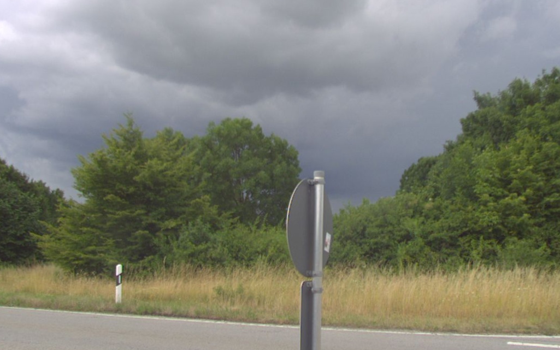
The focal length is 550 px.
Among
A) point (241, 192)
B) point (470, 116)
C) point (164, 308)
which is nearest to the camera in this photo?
point (164, 308)

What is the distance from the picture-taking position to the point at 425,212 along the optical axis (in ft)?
76.9

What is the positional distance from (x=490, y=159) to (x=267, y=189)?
10526mm

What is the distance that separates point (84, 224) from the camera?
74.1 ft

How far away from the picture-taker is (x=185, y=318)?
11.1m

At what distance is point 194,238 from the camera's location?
21040mm

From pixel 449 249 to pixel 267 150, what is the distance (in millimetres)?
10747

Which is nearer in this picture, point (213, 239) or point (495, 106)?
point (213, 239)

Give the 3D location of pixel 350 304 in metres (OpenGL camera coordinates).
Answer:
(1.64, -2.93, -12.52)

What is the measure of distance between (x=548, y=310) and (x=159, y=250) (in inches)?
530

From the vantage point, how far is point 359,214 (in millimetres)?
23782

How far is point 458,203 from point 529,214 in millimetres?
3360

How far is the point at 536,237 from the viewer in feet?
71.0

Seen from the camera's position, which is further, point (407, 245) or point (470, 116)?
point (470, 116)

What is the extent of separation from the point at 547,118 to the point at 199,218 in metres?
16.6

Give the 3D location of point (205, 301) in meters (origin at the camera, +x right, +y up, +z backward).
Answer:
(-1.93, -3.19, -13.92)

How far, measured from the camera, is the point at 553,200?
22111 mm

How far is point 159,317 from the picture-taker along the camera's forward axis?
11.4 m

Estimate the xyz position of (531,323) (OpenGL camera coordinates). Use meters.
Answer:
(5.00, -2.87, -10.69)

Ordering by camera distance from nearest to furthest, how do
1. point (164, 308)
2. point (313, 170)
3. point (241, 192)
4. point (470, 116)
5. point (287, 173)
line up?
point (313, 170) < point (164, 308) < point (241, 192) < point (287, 173) < point (470, 116)

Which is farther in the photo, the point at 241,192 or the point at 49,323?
the point at 241,192

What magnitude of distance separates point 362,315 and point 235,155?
19.1 m

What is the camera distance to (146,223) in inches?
828
